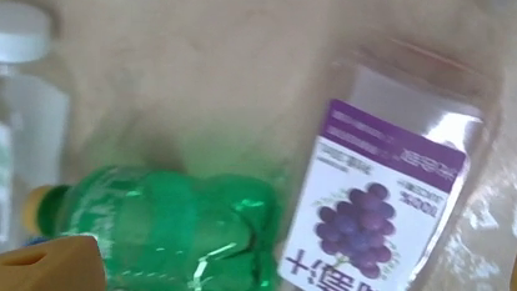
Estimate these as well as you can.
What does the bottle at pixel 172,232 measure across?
Roughly 57 mm
